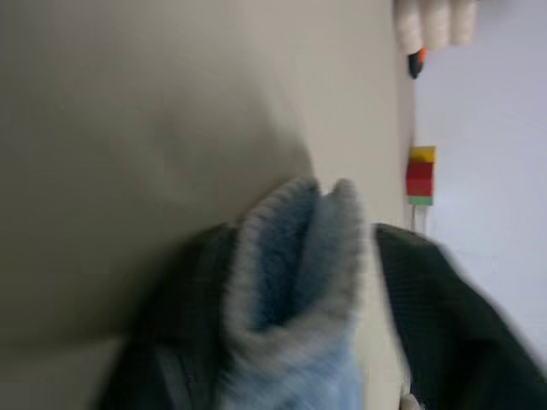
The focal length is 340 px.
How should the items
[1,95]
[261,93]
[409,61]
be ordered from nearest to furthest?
[1,95] < [261,93] < [409,61]

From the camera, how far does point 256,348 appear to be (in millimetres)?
71

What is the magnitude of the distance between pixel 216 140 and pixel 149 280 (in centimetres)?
3.7

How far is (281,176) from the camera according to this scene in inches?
4.73

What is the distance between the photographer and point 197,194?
79 millimetres

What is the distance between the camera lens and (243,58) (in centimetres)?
9.1

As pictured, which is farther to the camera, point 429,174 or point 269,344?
point 429,174

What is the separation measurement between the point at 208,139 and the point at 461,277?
0.065 metres

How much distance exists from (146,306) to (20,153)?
0.036 meters

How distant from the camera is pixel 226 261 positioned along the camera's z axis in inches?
3.16

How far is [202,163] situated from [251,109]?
2.7 cm

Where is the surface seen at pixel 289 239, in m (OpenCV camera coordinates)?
(0.005, 0.010, 0.106)

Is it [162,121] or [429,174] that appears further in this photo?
[429,174]

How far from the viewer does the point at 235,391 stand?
72 mm

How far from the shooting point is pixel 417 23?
13.94 inches

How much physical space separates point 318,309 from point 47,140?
0.064 meters

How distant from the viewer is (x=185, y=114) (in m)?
0.075

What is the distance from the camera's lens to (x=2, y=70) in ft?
0.153

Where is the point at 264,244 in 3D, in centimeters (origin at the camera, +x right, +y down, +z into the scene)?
(-0.3, 1.0, 9.7)

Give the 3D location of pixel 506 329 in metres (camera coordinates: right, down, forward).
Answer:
(0.044, 0.023, 0.063)

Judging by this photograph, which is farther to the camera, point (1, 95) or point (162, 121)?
point (162, 121)

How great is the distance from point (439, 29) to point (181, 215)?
40.0 cm

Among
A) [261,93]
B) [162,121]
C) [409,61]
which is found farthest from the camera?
[409,61]
